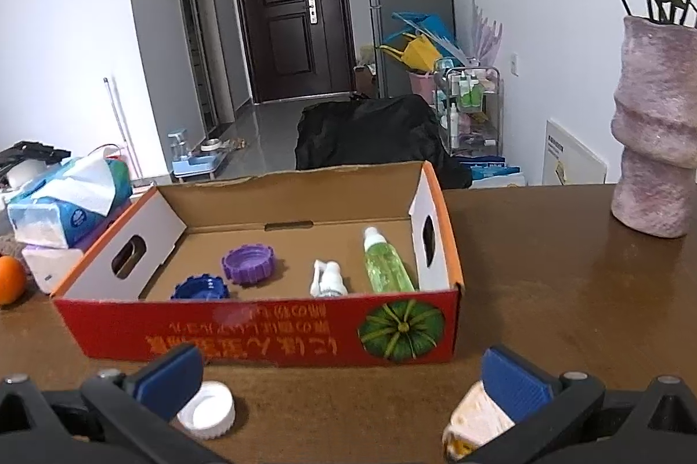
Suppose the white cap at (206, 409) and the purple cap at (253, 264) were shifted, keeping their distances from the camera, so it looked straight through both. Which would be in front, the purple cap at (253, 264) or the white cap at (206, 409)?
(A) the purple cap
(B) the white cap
(B) the white cap
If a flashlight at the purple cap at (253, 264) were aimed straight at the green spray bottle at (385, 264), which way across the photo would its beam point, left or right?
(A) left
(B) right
(B) right
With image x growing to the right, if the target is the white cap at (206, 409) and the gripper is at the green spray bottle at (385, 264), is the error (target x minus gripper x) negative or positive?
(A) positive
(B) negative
(B) negative
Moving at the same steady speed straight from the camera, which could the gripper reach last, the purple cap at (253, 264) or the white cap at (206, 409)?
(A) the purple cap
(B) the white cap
(A) the purple cap
